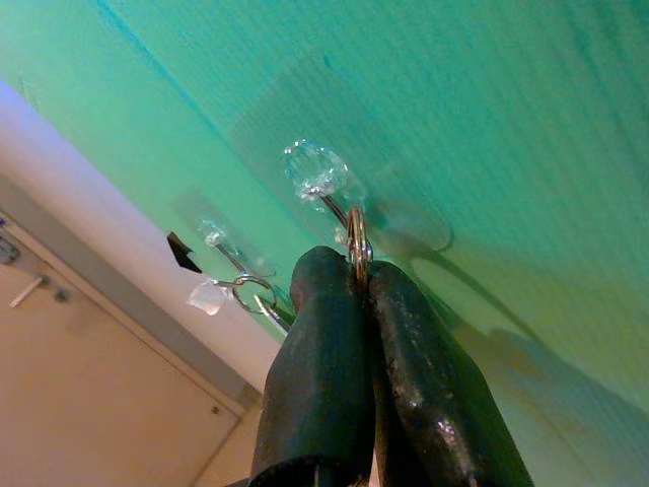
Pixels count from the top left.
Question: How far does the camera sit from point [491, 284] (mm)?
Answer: 94 millimeters

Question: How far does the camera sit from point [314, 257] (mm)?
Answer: 99 millimeters

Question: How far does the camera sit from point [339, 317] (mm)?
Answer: 71 millimeters

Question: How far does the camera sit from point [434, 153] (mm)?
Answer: 76 millimeters

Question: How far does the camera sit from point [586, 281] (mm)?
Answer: 76 millimeters

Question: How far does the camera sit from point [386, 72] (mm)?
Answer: 70 millimeters

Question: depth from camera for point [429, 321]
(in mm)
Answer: 70 millimeters

